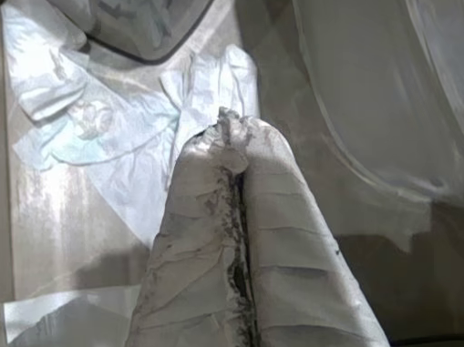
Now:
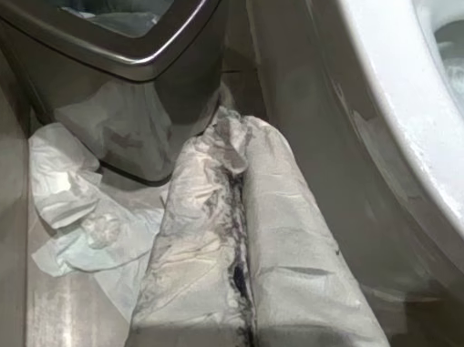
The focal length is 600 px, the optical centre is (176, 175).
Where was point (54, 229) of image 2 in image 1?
[36, 120]
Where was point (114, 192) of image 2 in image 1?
[104, 72]
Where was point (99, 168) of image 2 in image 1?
[86, 43]
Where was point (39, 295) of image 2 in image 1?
[24, 191]
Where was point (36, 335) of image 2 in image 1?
[23, 235]
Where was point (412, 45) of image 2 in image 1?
out of view
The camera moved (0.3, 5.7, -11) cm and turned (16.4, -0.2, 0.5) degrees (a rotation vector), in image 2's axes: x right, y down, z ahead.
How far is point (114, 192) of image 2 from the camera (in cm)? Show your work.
Same point in image 1: (104, 72)
Lens distortion: small
Without the rotation = (104, 72) rotated by (-16.4, 0.2, -0.5) degrees = (107, 246)
Parallax in y = 246 - 192 = 54 px
Pixels from centre = 246 - 175 = 71 px
Depth = (focal length * move down - pixels from centre * move ahead) / parallax = (600 * 5.7 - 71 * (-11)) / 54 = (3420 - (-781)) / 54 = 4201 / 54 = 77.8 cm
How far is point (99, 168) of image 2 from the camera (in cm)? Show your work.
Same point in image 1: (86, 43)
Lens distortion: small
Without the rotation = (86, 43) rotated by (-16.4, 0.2, -0.5) degrees = (90, 218)
Parallax in y = 218 - 168 = 50 px
Pixels from centre = 218 - 175 = 43 px
Depth = (focal length * move down - pixels from centre * move ahead) / parallax = (600 * 5.7 - 43 * (-11)) / 50 = (3420 - (-473)) / 50 = 3893 / 50 = 77.9 cm
